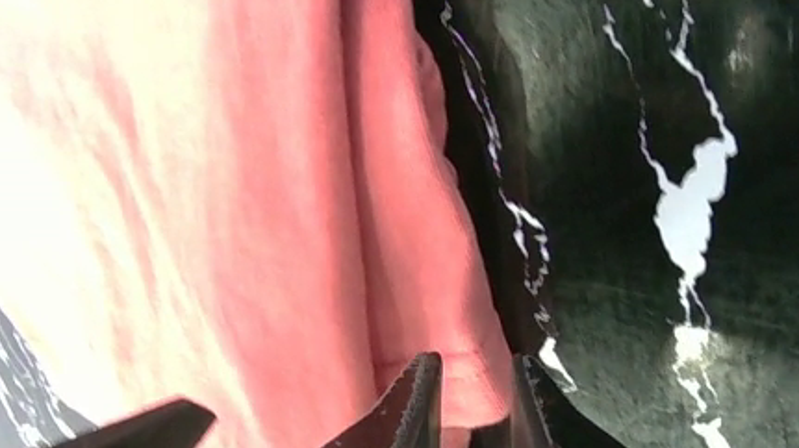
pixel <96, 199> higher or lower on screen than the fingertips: higher
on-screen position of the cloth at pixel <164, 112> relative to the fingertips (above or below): above
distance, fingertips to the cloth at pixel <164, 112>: 100 millimeters
